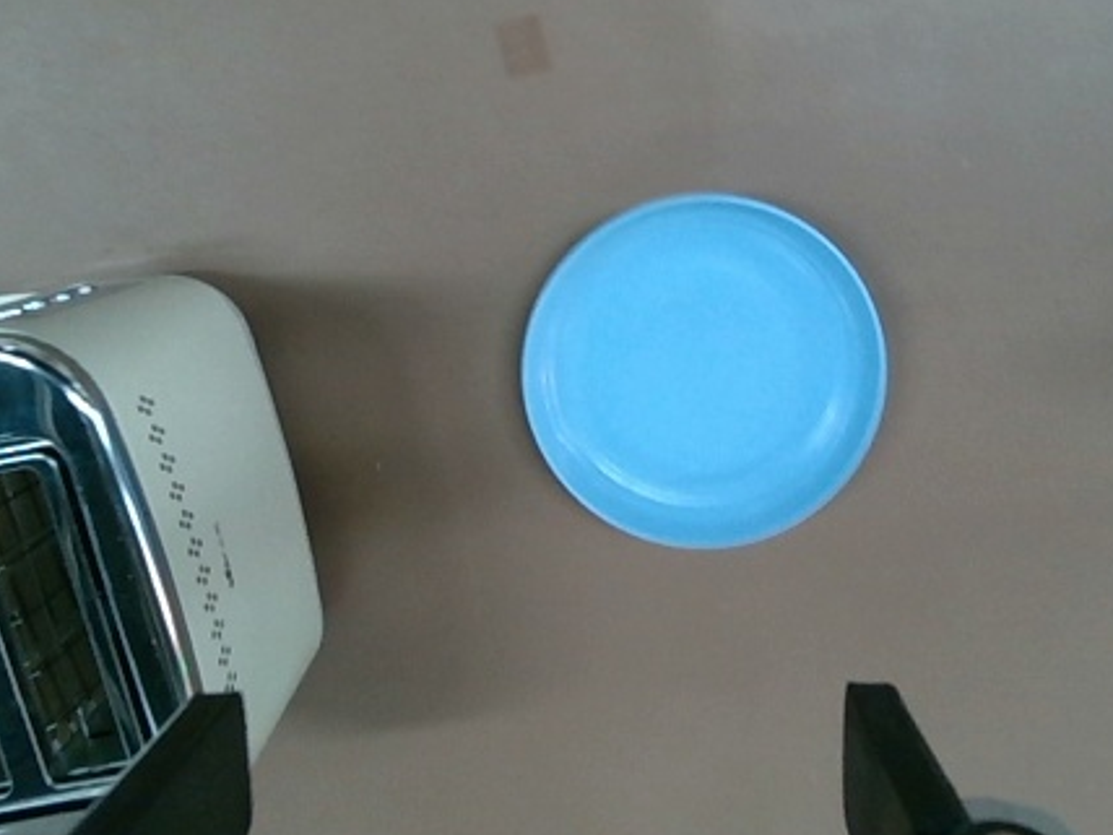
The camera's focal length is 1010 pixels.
**The plate at column 703, row 355 — depth? [centimeters] Return JSON.**
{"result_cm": 56.4}

**Measure the width of the plate at column 703, row 355 from the image. [centimeters] Return JSON.**
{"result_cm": 20.0}

